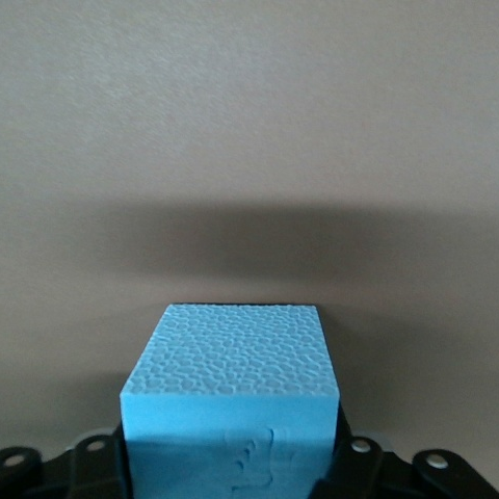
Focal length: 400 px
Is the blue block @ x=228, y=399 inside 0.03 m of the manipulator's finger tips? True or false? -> false
